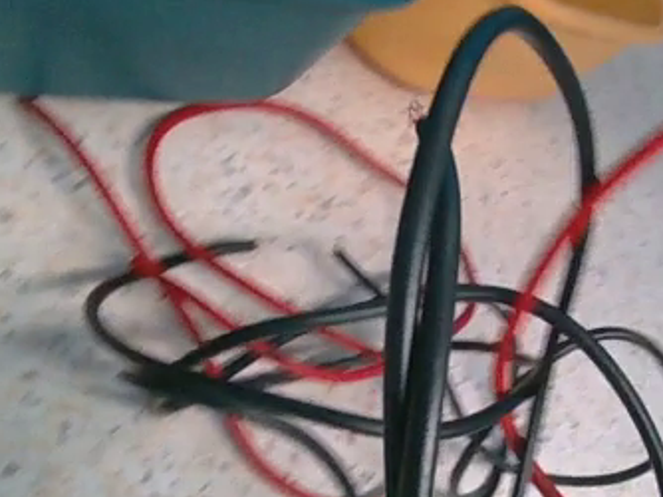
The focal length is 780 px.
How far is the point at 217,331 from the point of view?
0.658ft

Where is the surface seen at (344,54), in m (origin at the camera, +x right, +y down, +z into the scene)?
(0.005, -0.070, 0.292)

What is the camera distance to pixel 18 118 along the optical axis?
0.650 feet

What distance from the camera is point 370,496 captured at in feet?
0.667

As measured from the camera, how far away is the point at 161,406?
18.2 cm

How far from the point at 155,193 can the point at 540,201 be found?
0.182 metres

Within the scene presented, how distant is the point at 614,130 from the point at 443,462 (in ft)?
0.828

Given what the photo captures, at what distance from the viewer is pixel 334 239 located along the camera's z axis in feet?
0.796

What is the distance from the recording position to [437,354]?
71mm

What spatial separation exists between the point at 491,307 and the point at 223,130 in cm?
11.0

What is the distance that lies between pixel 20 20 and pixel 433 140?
12.0 centimetres

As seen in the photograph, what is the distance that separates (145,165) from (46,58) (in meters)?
0.039

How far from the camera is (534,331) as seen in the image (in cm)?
27.7

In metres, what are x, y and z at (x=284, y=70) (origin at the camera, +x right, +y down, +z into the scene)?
(-0.012, -0.049, 0.223)

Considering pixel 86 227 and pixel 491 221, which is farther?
pixel 491 221

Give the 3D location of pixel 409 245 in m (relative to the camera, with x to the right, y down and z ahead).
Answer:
(0.007, 0.000, 0.072)

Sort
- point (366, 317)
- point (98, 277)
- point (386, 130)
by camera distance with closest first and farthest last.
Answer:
point (98, 277) < point (366, 317) < point (386, 130)

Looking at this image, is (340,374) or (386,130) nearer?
(340,374)

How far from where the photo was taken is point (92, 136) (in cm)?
20.8

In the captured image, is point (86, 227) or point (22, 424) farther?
point (86, 227)

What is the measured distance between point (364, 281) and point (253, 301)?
0.137ft

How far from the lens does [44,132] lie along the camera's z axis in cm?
20.0

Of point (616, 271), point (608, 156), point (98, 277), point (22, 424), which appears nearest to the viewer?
point (22, 424)
